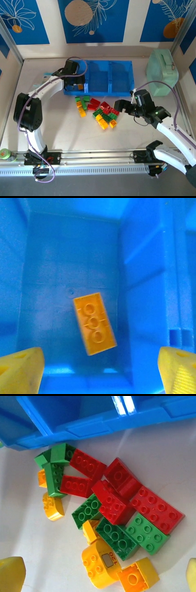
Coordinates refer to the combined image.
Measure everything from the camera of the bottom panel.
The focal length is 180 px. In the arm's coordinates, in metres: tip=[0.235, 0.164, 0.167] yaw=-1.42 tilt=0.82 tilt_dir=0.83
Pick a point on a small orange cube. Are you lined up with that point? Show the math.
Small orange cube: at (138, 576)
Spot straight below the gripper: (174, 544)
Gap right in the image ≈ -0.033 m
Gap up in the image ≈ -0.036 m
Image right, in the arm's axes = (cos(yaw), sin(yaw)) = (cos(-1.42), sin(-1.42)) = (0.150, -0.989)
Image up, in the arm's axes = (-sin(yaw), cos(yaw)) = (0.989, 0.150)
Move = gap right · image right + gap up · image up = -0.033 · (0.150, -0.989) + (-0.036) · (0.989, 0.150) = (-0.041, 0.027) m
Target = tip + move = (0.235, 0.164) + (-0.041, 0.027) = (0.194, 0.191) m
Distance to move = √((-0.041)² + 0.027²) = 0.049 m
Lined up (within 0.02 m)? 0.049 ≥ 0.02, so no
